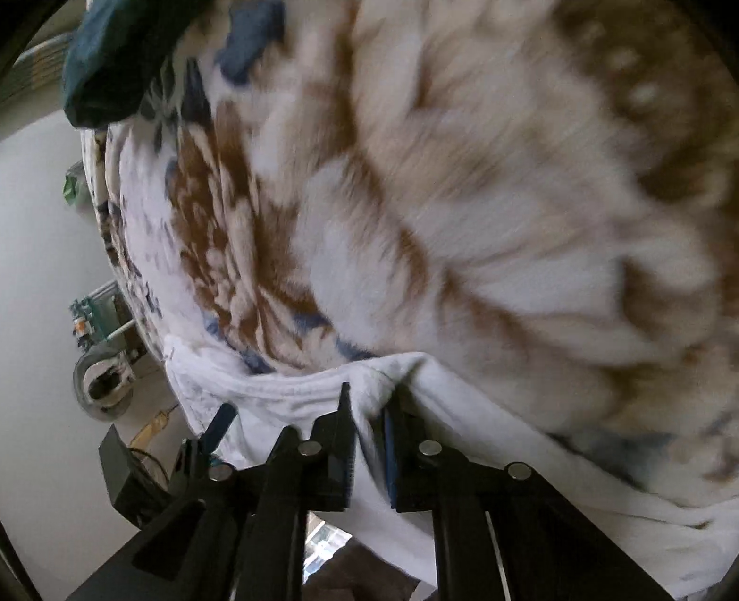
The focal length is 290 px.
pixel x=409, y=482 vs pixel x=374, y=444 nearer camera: pixel x=409, y=482
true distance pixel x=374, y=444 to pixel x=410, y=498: 3.8 centimetres
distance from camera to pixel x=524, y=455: 8.6 centimetres
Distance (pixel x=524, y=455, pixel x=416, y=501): 5.2 centimetres
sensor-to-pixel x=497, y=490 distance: 5.9 centimetres
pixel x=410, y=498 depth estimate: 6.2 centimetres
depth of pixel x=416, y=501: 6.2 centimetres
